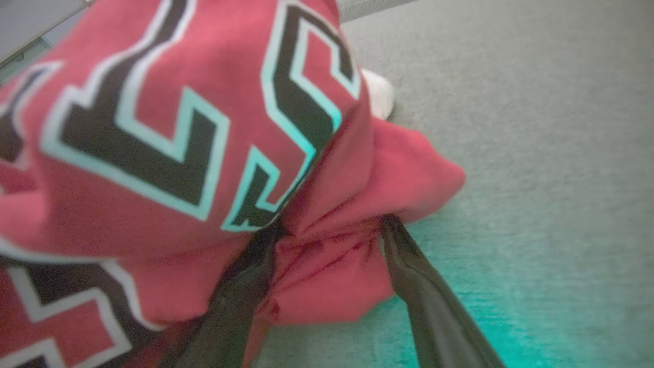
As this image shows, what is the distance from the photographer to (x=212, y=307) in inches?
2.77

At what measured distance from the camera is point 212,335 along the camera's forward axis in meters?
0.063

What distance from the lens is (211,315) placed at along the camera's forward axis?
68 millimetres
